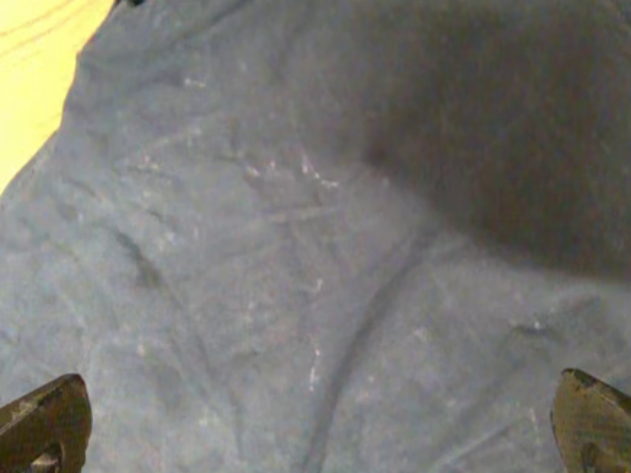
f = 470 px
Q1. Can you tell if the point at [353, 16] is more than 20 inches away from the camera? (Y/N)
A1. N

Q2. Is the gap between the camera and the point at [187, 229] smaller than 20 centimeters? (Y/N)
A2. N

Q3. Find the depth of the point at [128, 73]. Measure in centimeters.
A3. It's about 28.1 centimeters away.

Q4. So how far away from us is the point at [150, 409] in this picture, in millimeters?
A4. 260 millimeters.

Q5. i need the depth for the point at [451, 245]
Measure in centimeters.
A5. Looks like 20.4 centimeters.

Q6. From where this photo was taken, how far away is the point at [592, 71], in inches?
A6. That's 7.4 inches.

